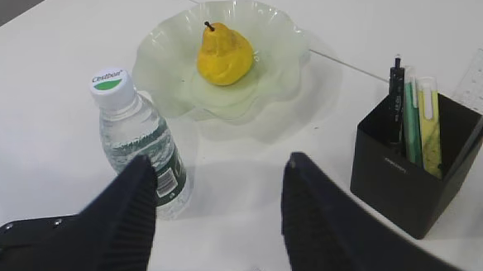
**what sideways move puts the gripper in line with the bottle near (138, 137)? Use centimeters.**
Roughly 6 cm left.

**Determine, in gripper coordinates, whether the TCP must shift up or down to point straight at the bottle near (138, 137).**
You'd move down.

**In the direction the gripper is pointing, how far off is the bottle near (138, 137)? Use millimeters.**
Estimated 189 mm.

